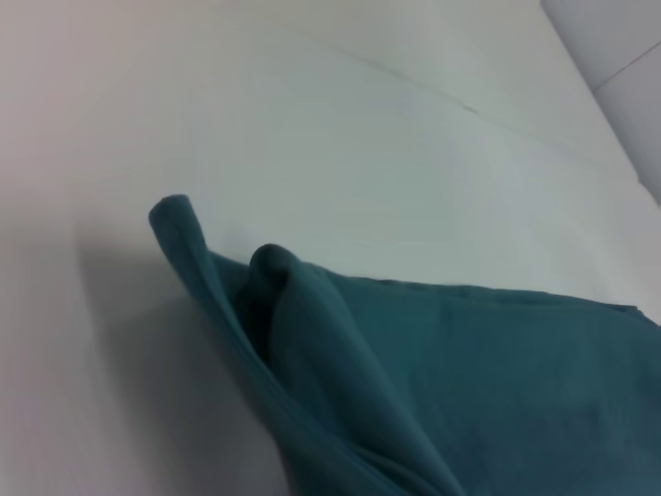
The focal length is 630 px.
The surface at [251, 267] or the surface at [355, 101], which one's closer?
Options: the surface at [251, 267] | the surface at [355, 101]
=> the surface at [251, 267]
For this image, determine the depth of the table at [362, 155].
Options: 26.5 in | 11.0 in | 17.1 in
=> 17.1 in
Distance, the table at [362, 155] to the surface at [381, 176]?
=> 0.8 in.
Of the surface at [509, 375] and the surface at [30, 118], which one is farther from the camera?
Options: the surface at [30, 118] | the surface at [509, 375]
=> the surface at [509, 375]
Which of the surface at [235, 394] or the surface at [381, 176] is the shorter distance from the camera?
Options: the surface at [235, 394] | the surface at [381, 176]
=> the surface at [235, 394]
